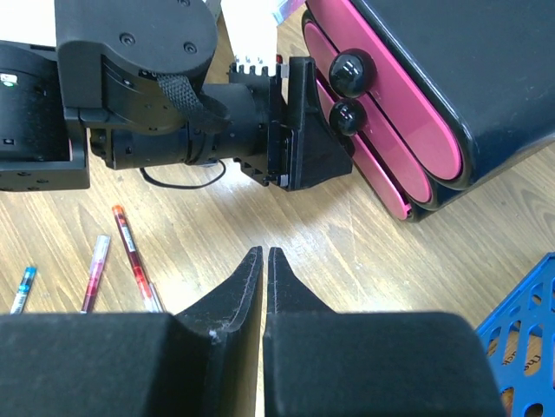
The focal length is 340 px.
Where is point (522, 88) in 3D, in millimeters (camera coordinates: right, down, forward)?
(122, -61, 168)

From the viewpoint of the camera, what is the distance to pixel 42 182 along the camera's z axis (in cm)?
19.5

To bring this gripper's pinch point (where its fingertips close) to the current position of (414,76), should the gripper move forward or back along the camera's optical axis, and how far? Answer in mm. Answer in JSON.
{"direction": "forward", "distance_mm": 33}

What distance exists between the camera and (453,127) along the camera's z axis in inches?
6.88

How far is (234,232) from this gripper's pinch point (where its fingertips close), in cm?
22.2

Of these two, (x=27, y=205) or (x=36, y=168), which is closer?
(x=36, y=168)

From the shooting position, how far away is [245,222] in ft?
1.205

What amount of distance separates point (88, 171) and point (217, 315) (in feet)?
0.538

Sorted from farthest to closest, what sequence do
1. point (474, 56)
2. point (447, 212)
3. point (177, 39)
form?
point (447, 212) → point (474, 56) → point (177, 39)

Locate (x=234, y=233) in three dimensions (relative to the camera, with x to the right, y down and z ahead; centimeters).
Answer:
(-4.9, 2.5, 36.7)

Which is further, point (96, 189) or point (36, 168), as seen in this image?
point (96, 189)

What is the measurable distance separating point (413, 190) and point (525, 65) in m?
0.110

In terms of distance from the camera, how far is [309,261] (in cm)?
35.0

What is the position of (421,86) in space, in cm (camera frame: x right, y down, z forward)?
(7.6, -6.6, 18.1)

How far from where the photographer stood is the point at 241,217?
0.369m

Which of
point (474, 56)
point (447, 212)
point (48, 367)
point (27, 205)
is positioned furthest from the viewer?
point (27, 205)

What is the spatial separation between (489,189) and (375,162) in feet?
0.459

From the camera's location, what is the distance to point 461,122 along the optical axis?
17.0cm

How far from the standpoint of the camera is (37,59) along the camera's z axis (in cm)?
18.5

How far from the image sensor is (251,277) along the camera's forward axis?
0.348 feet

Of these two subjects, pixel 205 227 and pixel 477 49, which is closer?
pixel 477 49

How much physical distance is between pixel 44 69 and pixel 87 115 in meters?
0.042

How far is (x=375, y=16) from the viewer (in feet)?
0.616

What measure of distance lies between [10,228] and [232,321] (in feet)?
1.504

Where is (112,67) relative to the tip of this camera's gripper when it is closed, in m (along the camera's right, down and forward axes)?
(-0.070, -0.084, 0.003)

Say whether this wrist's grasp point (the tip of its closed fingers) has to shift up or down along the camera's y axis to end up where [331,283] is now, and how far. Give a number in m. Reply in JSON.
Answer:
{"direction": "down", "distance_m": 0.054}

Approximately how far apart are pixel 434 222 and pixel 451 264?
4.3 cm
